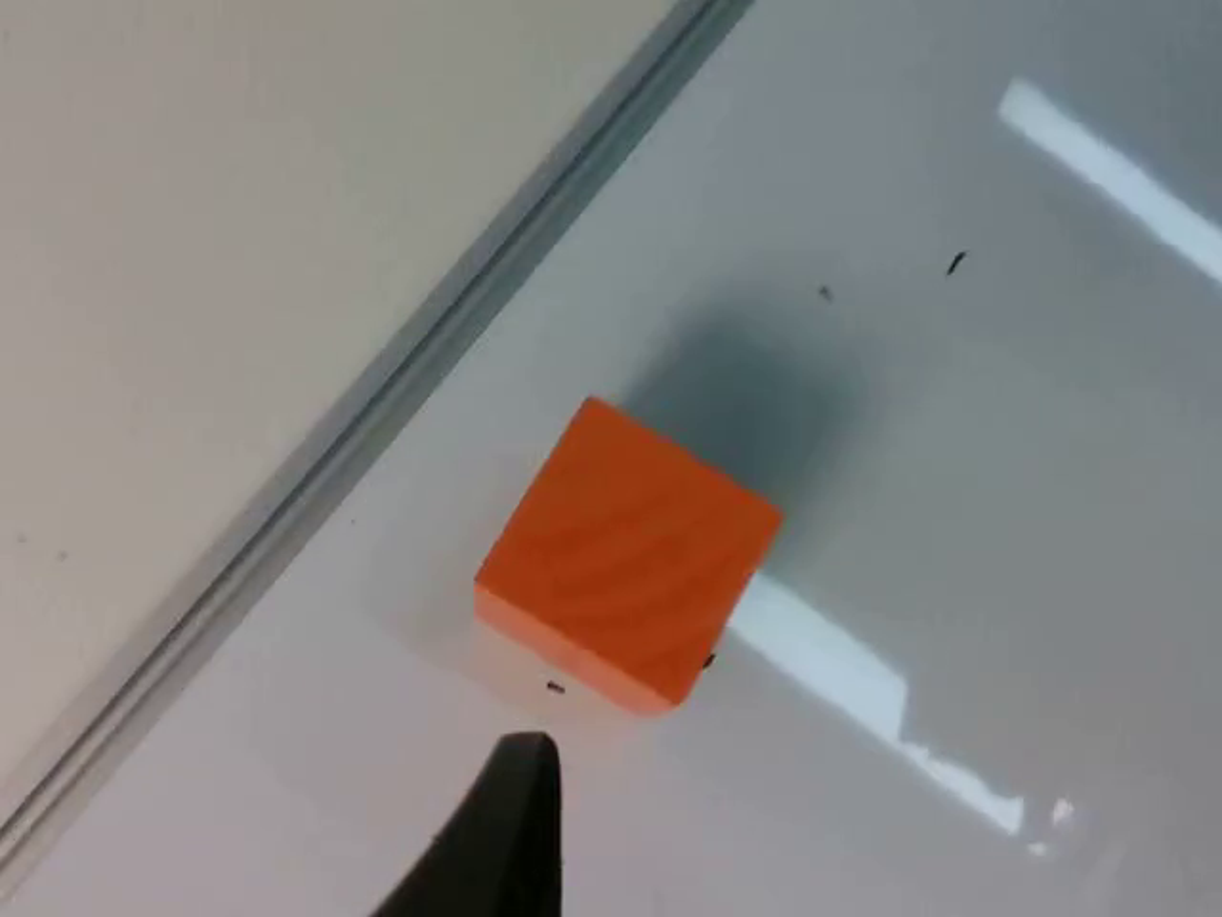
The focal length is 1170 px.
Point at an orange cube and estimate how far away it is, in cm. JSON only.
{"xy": [617, 572], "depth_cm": 24.3}
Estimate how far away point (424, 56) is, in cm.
33.2
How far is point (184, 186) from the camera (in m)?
0.31
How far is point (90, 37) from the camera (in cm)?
32.2
